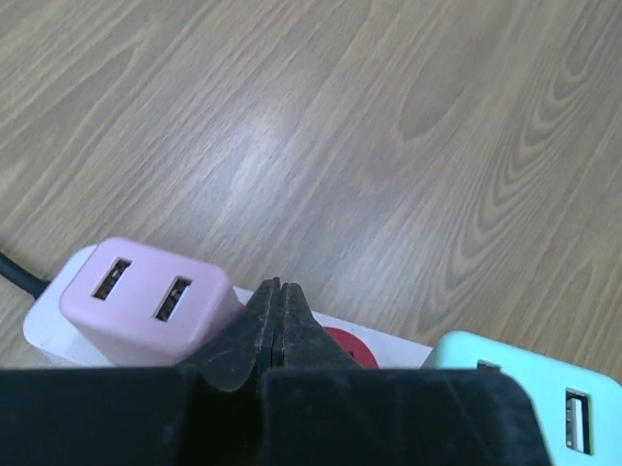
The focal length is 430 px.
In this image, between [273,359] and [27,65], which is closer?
[273,359]

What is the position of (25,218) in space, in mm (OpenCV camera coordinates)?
(-128, -6, 187)

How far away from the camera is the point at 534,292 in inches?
10.14

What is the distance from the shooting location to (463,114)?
0.261 m

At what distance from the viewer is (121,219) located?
0.652 feet

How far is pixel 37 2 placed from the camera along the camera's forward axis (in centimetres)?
20.2

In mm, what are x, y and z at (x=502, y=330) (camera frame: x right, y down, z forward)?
(110, 56, 248)

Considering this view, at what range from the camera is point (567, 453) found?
0.079 meters

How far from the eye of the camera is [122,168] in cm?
20.2

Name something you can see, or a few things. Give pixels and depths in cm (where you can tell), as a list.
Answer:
- strip [396,352]
- mint plug [536,401]
- pink plug [147,297]: 10.2 cm

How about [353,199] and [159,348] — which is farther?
[353,199]

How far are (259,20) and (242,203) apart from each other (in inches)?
4.00

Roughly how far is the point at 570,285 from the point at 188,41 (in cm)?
26.3

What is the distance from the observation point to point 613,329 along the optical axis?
0.270 meters

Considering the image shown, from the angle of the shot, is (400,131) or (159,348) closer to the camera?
(159,348)

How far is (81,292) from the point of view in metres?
0.104

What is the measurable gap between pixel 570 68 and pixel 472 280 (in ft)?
0.536

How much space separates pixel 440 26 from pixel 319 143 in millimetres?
112
